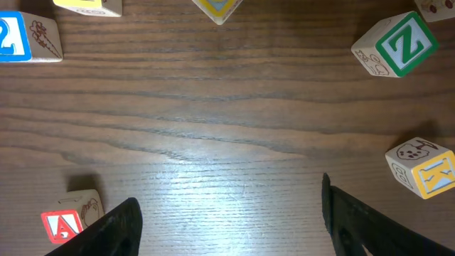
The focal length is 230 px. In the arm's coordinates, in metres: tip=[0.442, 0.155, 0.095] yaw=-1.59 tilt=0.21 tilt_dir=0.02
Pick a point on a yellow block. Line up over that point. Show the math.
Yellow block: at (434, 173)
Spot straight below the gripper: (226, 142)
Offset right in the picture ≈ 0.151 m
Offset up in the picture ≈ -0.014 m
Picture right, in the arm's axes = (cos(yaw), sin(yaw)) = (cos(-1.59), sin(-1.59)) = (-0.019, -1.000)
Picture up, in the arm's axes = (-sin(yaw), cos(yaw)) = (1.000, -0.019)
Move = offset right * picture right + offset up * picture up = 0.151 * (-0.019, -1.000) + (-0.014) * (1.000, -0.019) = (-0.017, -0.151) m
New position = tip + move = (0.442, 0.155) + (-0.017, -0.151) = (0.425, 0.004) m
Distance to move = sqrt((-0.017)^2 + (-0.151)^2) = 0.152 m
Lined up before the move (within 0.02 m)? 0.152 >= 0.02, so no
